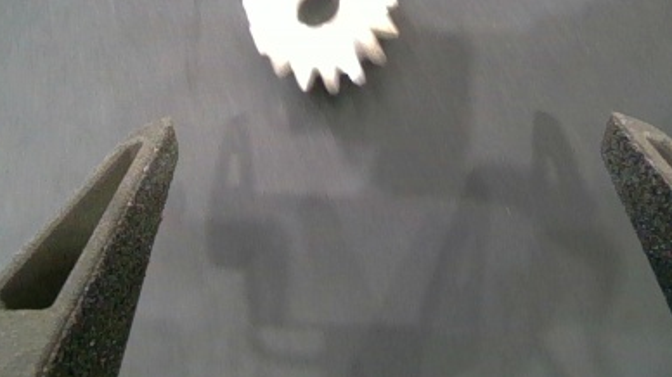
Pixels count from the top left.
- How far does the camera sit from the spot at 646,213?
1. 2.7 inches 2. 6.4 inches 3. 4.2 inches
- 3. 4.2 inches
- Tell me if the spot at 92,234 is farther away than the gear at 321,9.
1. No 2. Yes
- 1. No
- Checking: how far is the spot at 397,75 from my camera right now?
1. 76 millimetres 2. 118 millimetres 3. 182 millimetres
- 3. 182 millimetres
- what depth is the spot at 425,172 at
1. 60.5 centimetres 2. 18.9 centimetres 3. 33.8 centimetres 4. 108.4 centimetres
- 2. 18.9 centimetres
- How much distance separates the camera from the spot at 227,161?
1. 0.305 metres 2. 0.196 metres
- 2. 0.196 metres
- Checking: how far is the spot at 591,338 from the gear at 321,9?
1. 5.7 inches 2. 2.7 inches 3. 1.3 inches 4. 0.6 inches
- 1. 5.7 inches
